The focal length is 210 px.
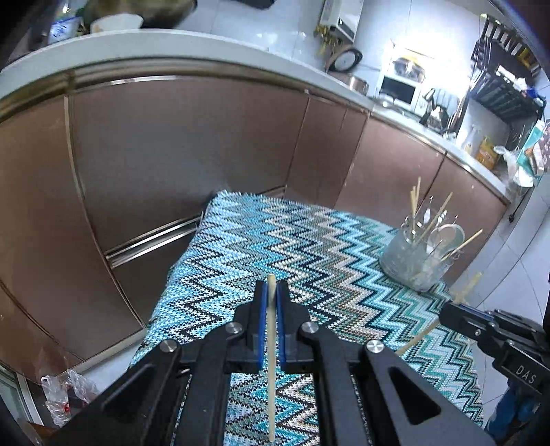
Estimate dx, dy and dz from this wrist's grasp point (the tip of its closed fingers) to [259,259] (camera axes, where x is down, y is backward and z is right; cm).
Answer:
(1.2, -21.9, -2.1)

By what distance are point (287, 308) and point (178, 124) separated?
34.3 centimetres

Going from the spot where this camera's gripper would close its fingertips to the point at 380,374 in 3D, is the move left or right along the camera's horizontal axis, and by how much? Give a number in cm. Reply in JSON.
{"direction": "right", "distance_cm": 3.5}

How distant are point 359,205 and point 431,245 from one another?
34.15 inches

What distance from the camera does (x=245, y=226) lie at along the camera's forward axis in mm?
409

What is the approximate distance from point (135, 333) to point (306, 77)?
872mm

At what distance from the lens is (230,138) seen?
0.409 meters

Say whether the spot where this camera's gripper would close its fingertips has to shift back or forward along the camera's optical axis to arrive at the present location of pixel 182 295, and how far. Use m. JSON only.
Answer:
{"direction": "forward", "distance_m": 0.132}

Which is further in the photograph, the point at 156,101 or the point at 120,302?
the point at 120,302

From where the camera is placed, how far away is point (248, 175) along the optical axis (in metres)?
0.522

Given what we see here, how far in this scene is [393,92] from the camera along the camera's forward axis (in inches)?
43.08

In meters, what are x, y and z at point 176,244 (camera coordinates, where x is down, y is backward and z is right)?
(0.031, -0.447, -0.219)

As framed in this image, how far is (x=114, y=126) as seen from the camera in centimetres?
21.5

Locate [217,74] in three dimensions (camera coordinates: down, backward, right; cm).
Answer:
(-27.4, -28.7, -9.7)

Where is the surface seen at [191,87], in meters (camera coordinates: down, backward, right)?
(-0.237, -0.271, -0.134)

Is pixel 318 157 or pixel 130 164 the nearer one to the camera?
pixel 130 164

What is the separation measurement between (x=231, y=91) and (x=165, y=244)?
0.347m

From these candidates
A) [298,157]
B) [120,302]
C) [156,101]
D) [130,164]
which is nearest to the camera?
[156,101]

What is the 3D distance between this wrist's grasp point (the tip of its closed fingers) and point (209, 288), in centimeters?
18.5

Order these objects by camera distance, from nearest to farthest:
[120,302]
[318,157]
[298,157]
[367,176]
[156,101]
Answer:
[156,101], [120,302], [298,157], [318,157], [367,176]

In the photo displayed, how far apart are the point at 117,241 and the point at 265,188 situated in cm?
42.8

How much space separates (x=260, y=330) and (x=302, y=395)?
19.2 cm

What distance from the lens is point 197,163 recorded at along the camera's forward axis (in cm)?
38.6

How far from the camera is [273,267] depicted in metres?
0.343

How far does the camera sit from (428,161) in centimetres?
78.3

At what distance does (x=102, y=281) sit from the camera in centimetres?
32.9

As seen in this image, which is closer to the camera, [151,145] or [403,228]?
[151,145]
